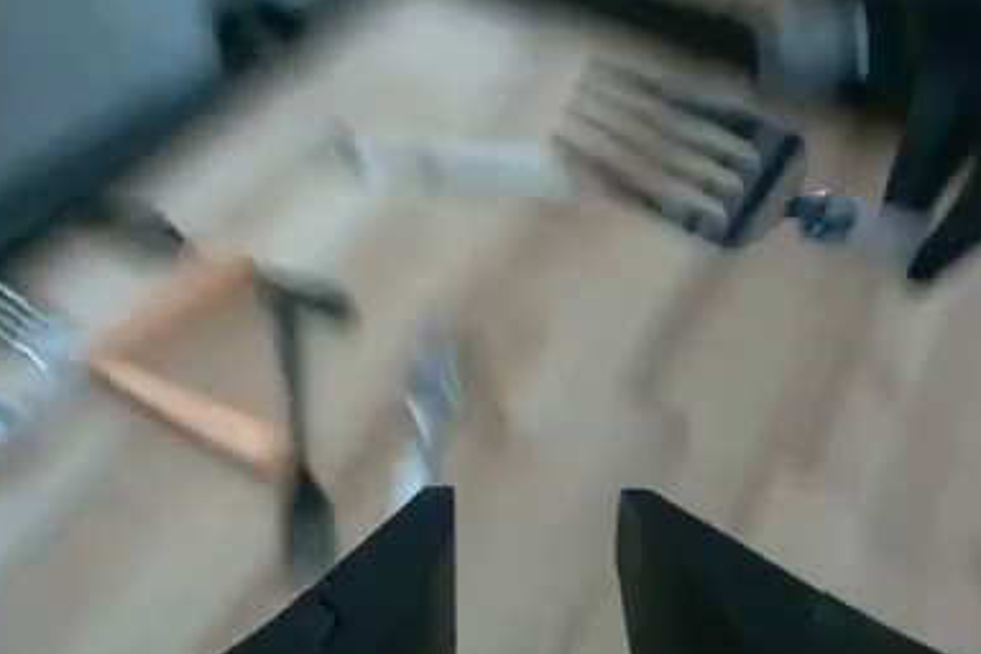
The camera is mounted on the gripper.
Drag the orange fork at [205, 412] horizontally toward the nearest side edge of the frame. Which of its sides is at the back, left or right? right
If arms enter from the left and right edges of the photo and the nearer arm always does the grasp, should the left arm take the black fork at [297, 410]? yes
